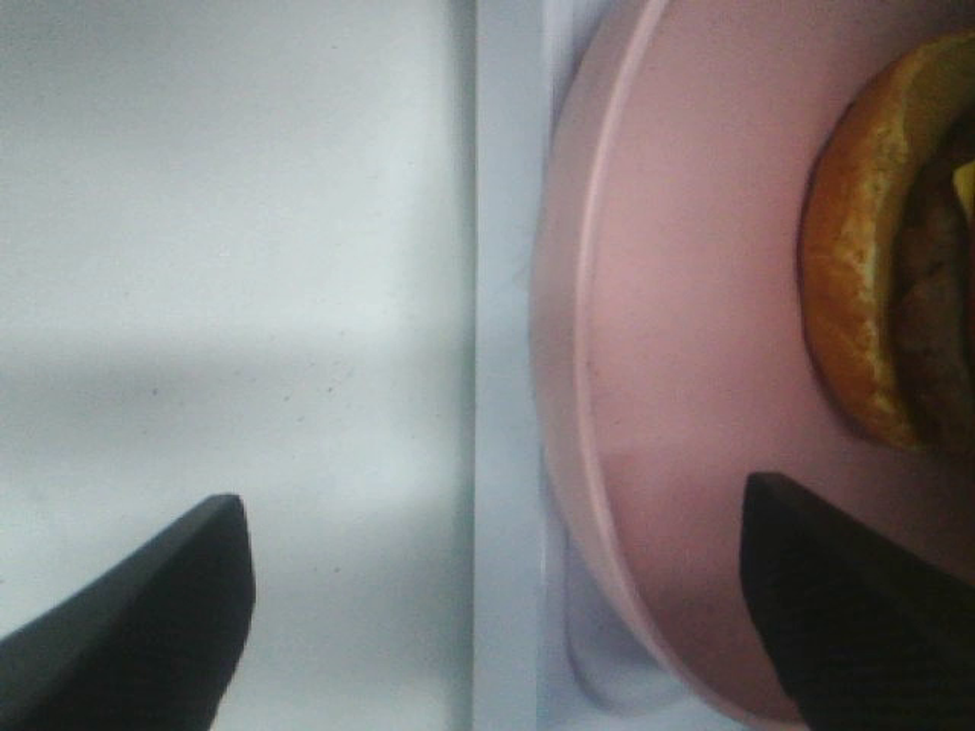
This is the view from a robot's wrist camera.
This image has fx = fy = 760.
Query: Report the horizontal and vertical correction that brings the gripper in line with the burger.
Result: right by 0.091 meters, up by 0.032 meters
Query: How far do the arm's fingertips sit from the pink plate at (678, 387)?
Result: 0.080 meters
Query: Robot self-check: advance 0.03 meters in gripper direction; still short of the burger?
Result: yes
